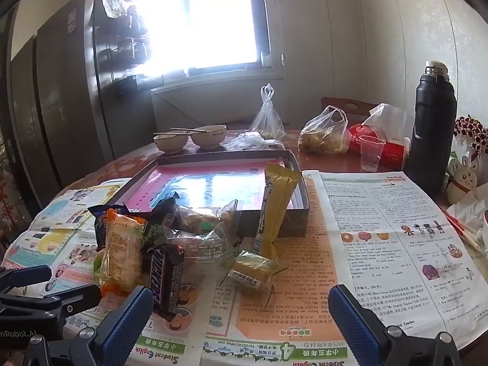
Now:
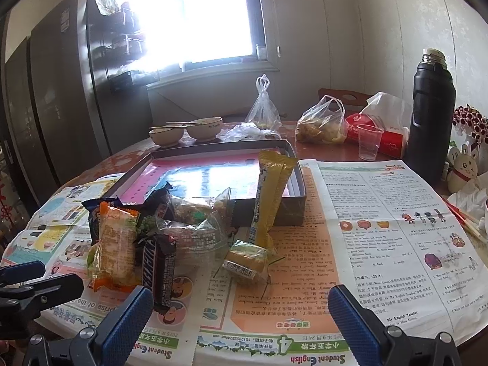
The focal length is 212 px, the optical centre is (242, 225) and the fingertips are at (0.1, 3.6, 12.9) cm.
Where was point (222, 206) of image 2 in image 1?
[228, 217]
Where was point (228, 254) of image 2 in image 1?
[234, 264]
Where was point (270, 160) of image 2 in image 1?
[276, 173]
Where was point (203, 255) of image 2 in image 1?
[209, 264]
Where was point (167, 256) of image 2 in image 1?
[175, 265]
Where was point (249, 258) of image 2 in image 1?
[254, 268]
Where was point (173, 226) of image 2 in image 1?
[181, 236]
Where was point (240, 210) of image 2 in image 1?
[245, 221]
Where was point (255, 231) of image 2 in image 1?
[260, 242]
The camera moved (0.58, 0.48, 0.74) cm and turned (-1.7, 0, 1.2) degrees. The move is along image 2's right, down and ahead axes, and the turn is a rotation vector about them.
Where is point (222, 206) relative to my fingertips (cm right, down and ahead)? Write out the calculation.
Match in image 1: (228, 217)
Lens distortion: small
Without the rotation = (228, 217) rotated by (1.7, 0, -1.2) degrees = (228, 211)
Parallax in x = 228 - 222 = 6 px, too small to triangulate
Depth: about 20.5 cm
Right of the camera = (x - centre x) * depth / focal length = (222 - 242) * 20.5 / 212 = -1.9 cm
Down from the camera = (y - centre y) * depth / focal length = (206 - 225) * 20.5 / 212 = -1.8 cm
From the fingertips = (right, down, depth) - fingertips = (-1.9, -1.8, 20.5) - (0.1, 3.6, 12.9) = (-2.0, -5.4, 7.6) cm
Between the fingers? no
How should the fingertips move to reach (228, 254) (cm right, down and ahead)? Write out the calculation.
Match in image 1: (234, 264)
Lens distortion: small
Without the rotation = (234, 264) rotated by (1.7, 0, -1.2) degrees = (235, 258)
Parallax in x = 235 - 228 = 7 px, too small to triangulate
Depth: about 19.1 cm
Right of the camera = (x - centre x) * depth / focal length = (228 - 242) * 19.1 / 212 = -1.3 cm
Down from the camera = (y - centre y) * depth / focal length = (254 - 225) * 19.1 / 212 = 2.6 cm
From the fingertips = (right, down, depth) - fingertips = (-1.3, 2.6, 19.1) - (0.1, 3.6, 12.9) = (-1.4, -1.0, 6.2) cm
Between the fingers? no
